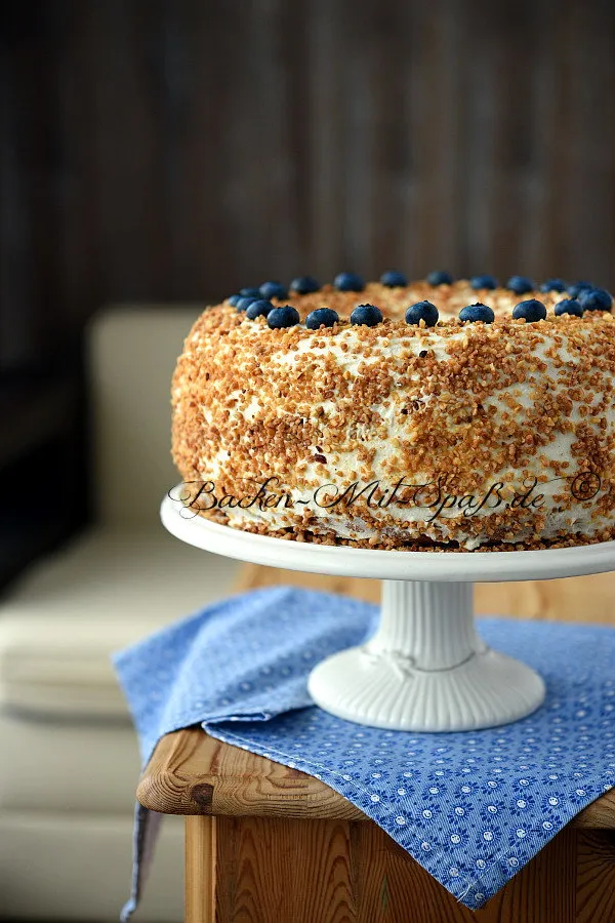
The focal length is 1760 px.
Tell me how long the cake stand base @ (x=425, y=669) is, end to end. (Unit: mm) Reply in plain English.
I'd guess 138 mm.

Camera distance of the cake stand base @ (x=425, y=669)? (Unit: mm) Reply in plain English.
Its depth is about 1095 mm.

